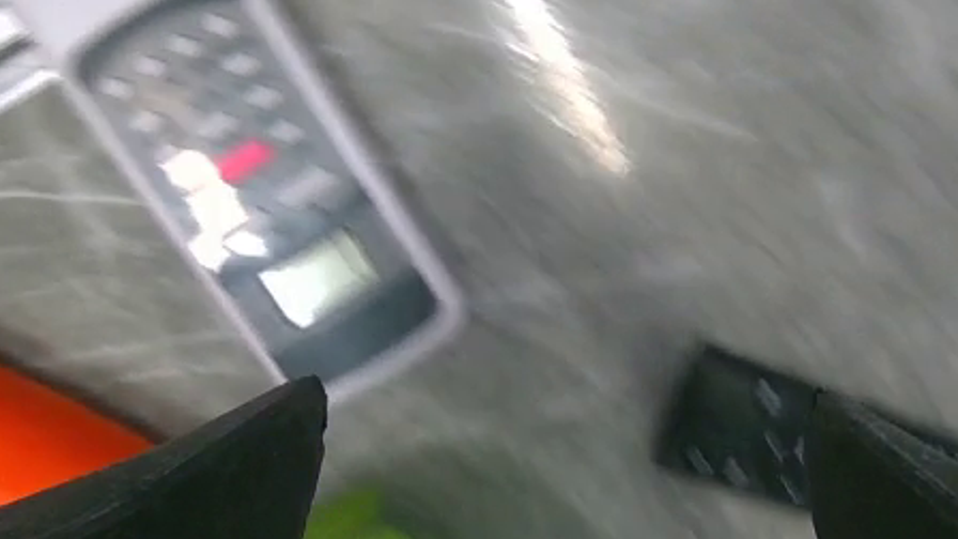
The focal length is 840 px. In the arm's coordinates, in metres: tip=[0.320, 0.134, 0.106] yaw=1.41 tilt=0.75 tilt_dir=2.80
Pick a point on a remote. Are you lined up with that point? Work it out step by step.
Remote: at (178, 58)
Where the gripper would land, going straight down: (525, 318)
Gap right in the image ≈ -0.085 m
Gap up in the image ≈ 0.067 m
Image right, in the arm's axes = (cos(yaw), sin(yaw)) = (cos(1.41), sin(1.41)) = (0.160, 0.987)
Image up, in the arm's axes = (-sin(yaw), cos(yaw)) = (-0.987, 0.160)
Move = gap right * image right + gap up * image up = -0.085 * (0.160, 0.987) + 0.067 * (-0.987, 0.160) = (-0.080, -0.073) m
Goal = tip + move = (0.320, 0.134) + (-0.080, -0.073) = (0.240, 0.061) m
Length of the move = sqrt((-0.080)^2 + (-0.073)^2) = 0.108 m
Lined up (within 0.02 m)? 0.108 >= 0.02, so no
